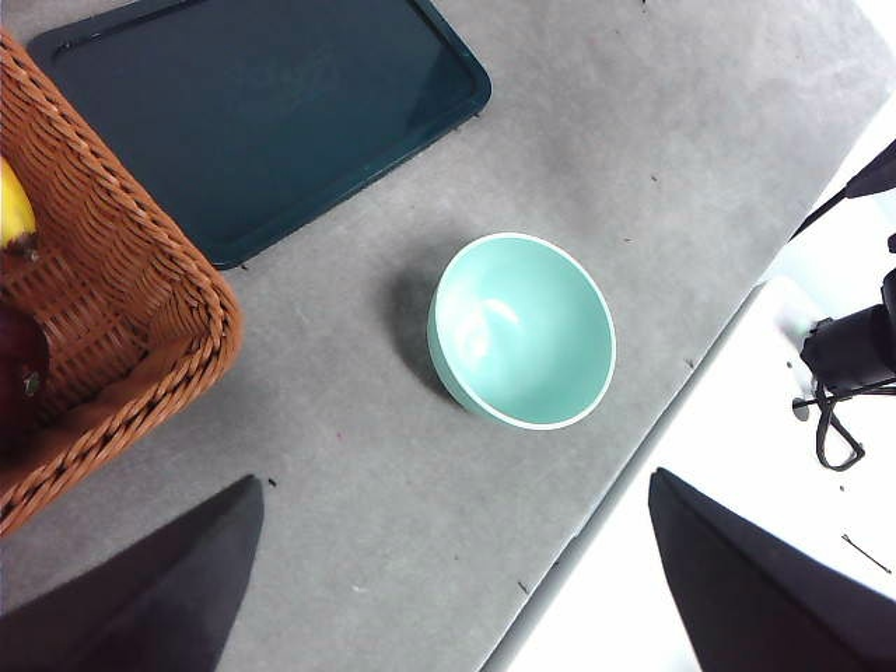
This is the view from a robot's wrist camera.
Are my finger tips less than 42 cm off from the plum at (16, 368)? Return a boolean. true
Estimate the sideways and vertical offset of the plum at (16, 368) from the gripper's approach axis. left: 18.5 cm and down: 3.5 cm
